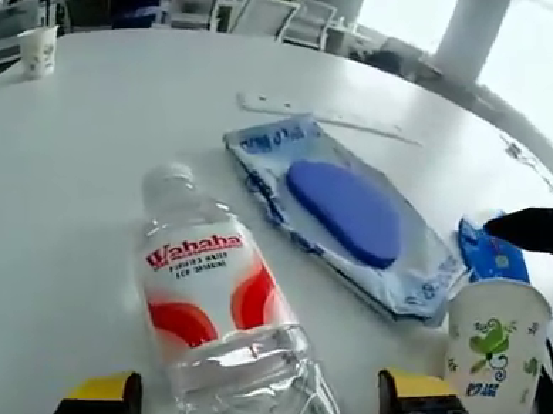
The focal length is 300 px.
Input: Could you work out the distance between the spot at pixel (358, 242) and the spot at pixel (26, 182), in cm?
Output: 25.8 centimetres
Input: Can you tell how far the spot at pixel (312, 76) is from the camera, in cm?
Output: 56.5 centimetres
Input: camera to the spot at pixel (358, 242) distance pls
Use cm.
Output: 20.2 centimetres
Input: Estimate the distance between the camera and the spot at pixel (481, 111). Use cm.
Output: 186.8 centimetres
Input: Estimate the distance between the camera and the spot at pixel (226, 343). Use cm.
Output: 8.5 centimetres
